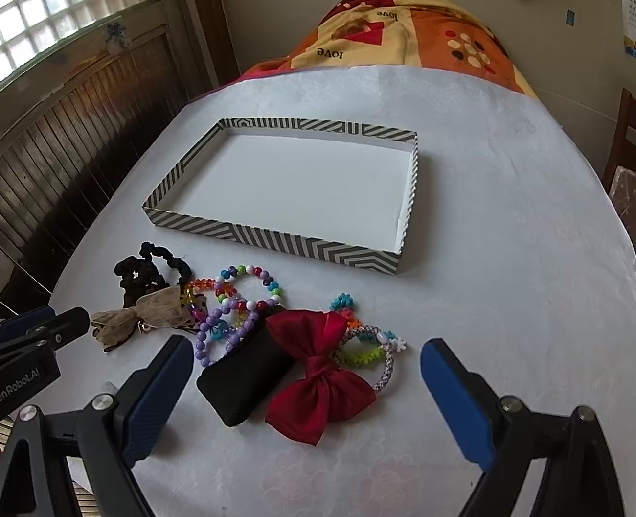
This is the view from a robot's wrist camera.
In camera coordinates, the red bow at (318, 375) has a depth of 0.222m.
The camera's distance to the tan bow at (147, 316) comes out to 0.262m.
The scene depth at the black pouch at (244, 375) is 0.222m.
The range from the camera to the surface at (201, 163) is 0.442m.
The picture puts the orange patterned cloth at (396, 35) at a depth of 0.498m.
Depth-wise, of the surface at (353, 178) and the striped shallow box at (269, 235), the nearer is the striped shallow box at (269, 235).
